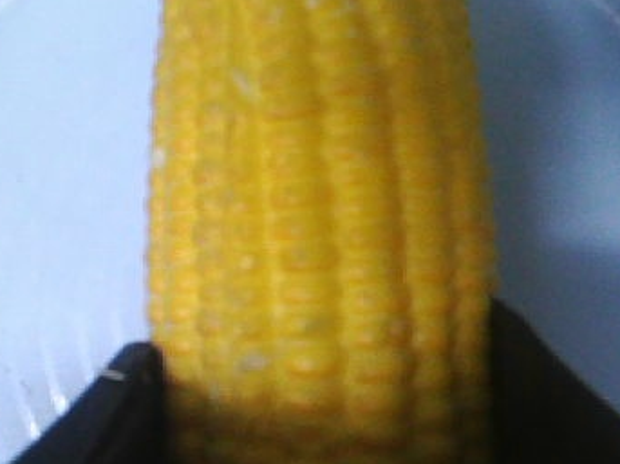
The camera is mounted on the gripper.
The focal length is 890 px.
- Along the optical axis, what's the offset from pixel (467, 55) to pixel (503, 232)?
- 34 mm
- Farther one, pixel (346, 80) or pixel (539, 11)?
- pixel (539, 11)
- How far from pixel (467, 55) is pixel (503, 232)?
- 43 mm
- How far back from the lens is pixel (158, 390)?
- 107 mm
- If I'm looking through this camera, how far away is pixel (384, 89)?
- 109 mm
- Distance from pixel (346, 80) to pixel (539, 11)?
- 60 mm
- How far away from the viewer does pixel (76, 190) sit?
- 169 mm
